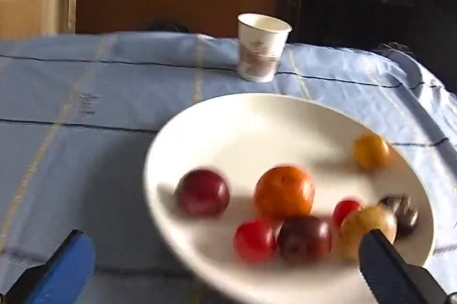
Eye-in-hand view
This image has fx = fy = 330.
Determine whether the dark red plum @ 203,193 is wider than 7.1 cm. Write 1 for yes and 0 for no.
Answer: 0
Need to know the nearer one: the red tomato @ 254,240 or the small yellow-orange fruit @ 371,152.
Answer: the red tomato
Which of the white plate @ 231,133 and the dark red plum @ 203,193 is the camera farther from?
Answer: the white plate
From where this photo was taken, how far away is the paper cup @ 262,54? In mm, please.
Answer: 430 mm
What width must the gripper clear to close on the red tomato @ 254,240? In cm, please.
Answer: 2.8 cm
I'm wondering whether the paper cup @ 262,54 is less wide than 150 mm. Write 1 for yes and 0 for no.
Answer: 1
